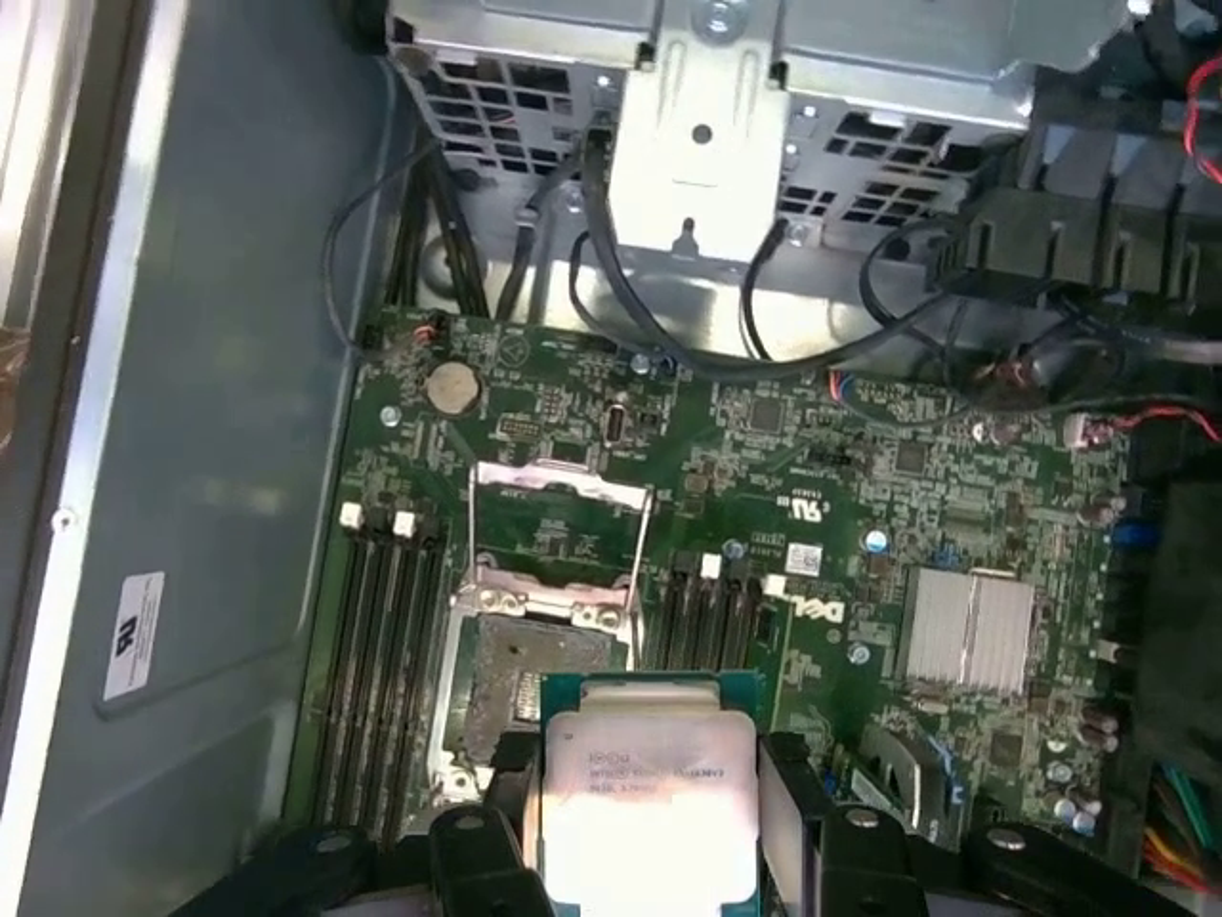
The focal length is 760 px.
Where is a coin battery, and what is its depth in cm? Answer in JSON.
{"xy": [453, 390], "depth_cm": 29.4}
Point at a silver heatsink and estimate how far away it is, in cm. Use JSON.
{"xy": [974, 631], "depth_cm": 28.2}
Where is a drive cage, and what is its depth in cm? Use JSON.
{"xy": [707, 115], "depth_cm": 22.0}
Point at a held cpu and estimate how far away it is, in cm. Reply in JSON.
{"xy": [640, 791], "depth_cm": 15.1}
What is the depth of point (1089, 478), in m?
0.293
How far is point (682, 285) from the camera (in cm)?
31.5
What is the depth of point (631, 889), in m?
0.151
